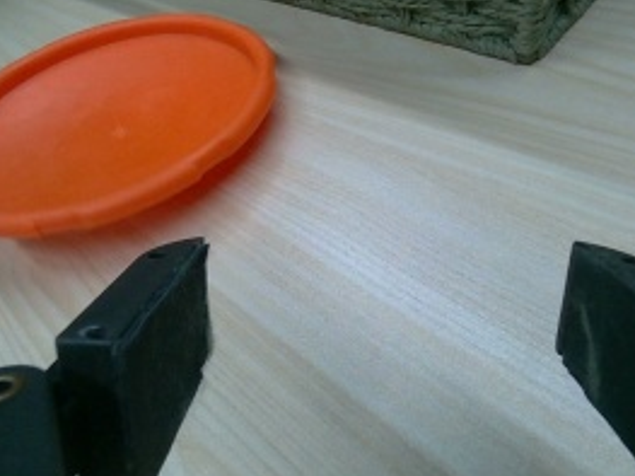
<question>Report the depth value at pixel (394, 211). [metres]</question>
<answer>0.175</answer>
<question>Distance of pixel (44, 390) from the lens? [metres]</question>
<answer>0.062</answer>
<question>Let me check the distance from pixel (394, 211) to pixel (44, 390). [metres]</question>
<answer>0.130</answer>
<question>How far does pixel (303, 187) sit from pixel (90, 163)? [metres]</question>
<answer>0.099</answer>
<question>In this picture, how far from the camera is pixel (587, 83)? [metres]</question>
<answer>0.188</answer>
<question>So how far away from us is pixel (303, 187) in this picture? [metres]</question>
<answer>0.194</answer>
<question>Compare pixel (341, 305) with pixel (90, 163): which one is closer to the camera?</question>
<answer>pixel (341, 305)</answer>
